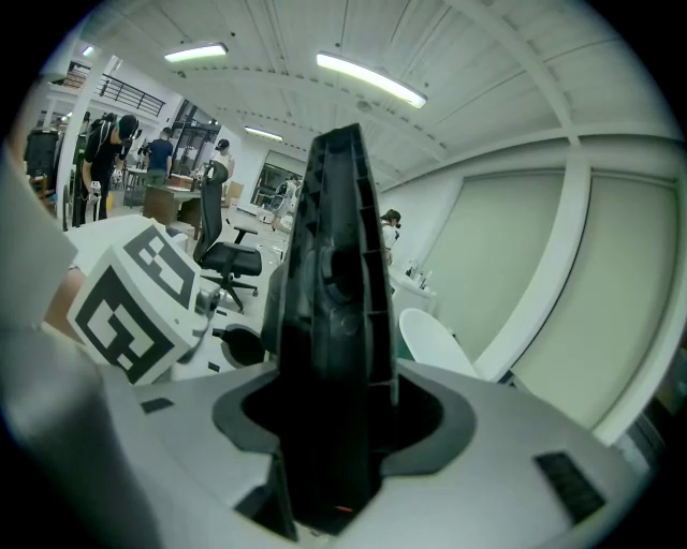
How far into the scene is the surface at <476, 324>, counting from the camera? Tell me briefly.

The camera is 1.24m from the surface at <476, 324>.

How far into the scene is the surface at <206, 211>, counting from the camera? Tell me briefly.

The camera is 0.86m from the surface at <206, 211>.

How far into the scene is the surface at <317, 129>, counting from the camera? Tell me briefly.

The camera is 2.89m from the surface at <317, 129>.

How far into the scene is the surface at <469, 285>, counting from the camera? Tell me briefly.

The camera is 1.45m from the surface at <469, 285>.

How far into the scene is the surface at <493, 261>, counting from the camera? Tell me briefly.

The camera is 1.27m from the surface at <493, 261>.

How far into the scene is the surface at <451, 203>, counting from the camera? Tell me briefly.

The camera is 2.04m from the surface at <451, 203>.

How far is it from the surface at <493, 261> over to the surface at <206, 211>? Tell me briefly.

Just about 2.45m.

quick q: the surface at <403, 232> under 2m from the cam?

No.

